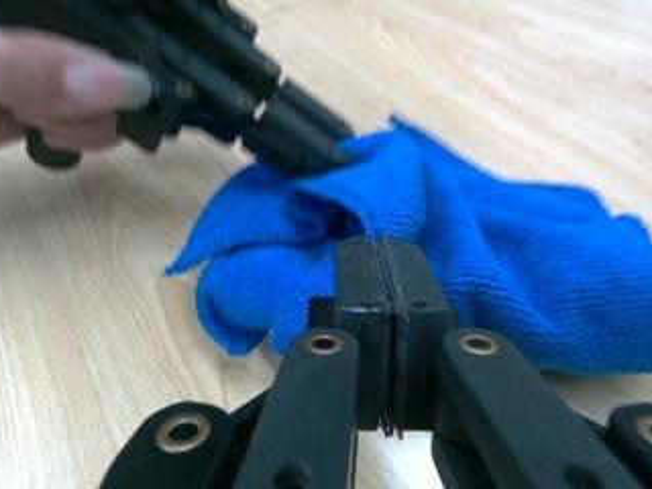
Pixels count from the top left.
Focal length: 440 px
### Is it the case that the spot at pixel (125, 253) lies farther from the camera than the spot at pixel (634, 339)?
Yes.

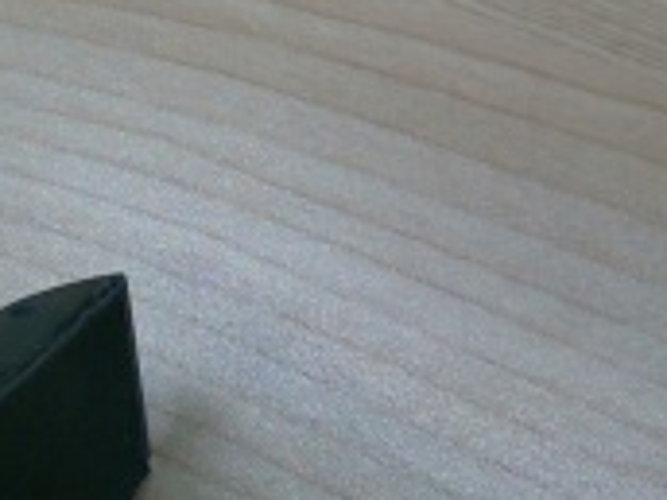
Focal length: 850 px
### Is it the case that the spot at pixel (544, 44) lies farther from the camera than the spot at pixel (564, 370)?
Yes.

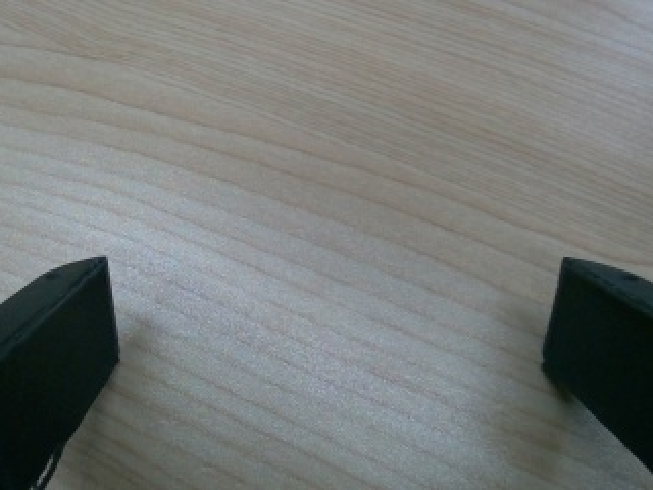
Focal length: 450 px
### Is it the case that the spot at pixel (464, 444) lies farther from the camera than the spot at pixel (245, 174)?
No.

